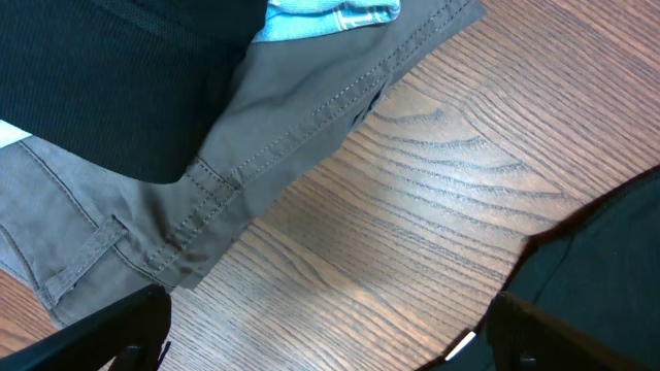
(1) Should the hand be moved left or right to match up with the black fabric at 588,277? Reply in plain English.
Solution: Relative to the gripper, the black fabric at 588,277 is on the right.
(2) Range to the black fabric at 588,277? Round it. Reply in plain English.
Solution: The camera's distance to the black fabric at 588,277 comes out to 21 cm.
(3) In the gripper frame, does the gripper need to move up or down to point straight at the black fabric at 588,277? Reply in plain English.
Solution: In the gripper's frame, pointing straight at the black fabric at 588,277 requires the gripper to move down.
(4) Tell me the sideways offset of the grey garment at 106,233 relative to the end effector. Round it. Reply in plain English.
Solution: The TCP must translate sideways to align with the grey garment, by 10 cm left.
